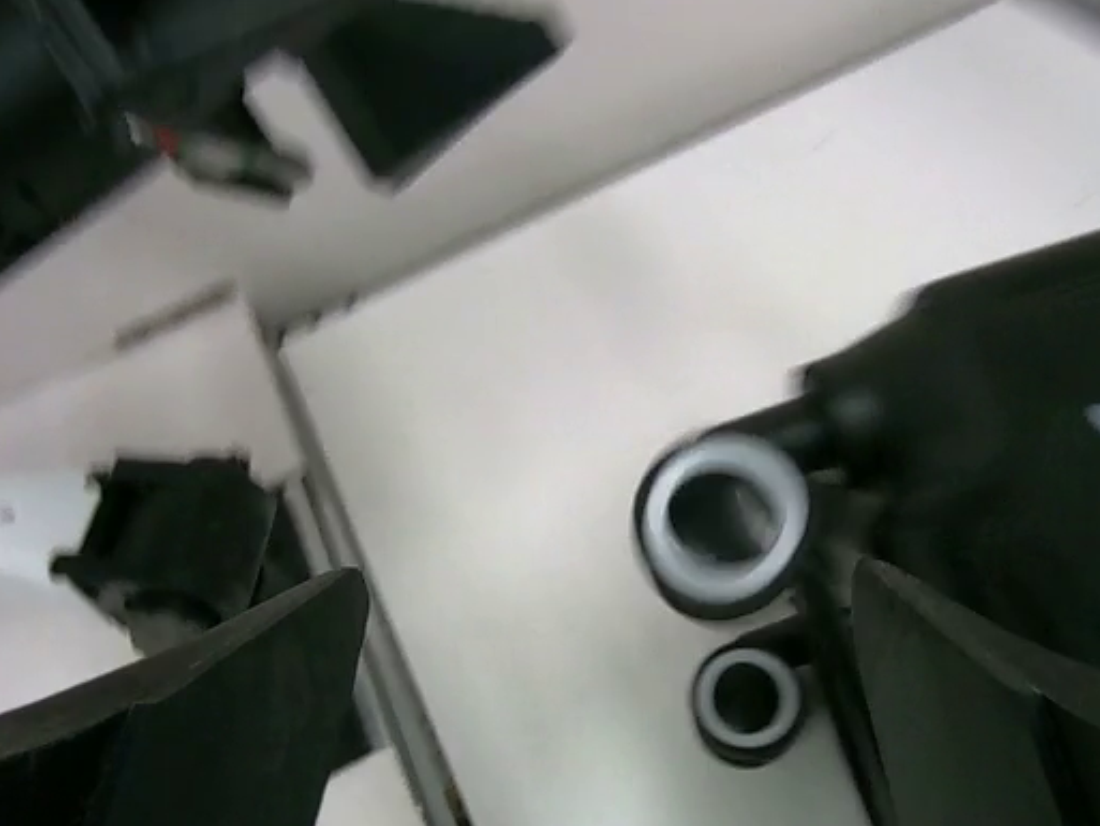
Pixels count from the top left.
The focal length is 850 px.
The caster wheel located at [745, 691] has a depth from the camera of 41.3 cm.
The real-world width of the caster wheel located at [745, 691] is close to 5.4 cm.
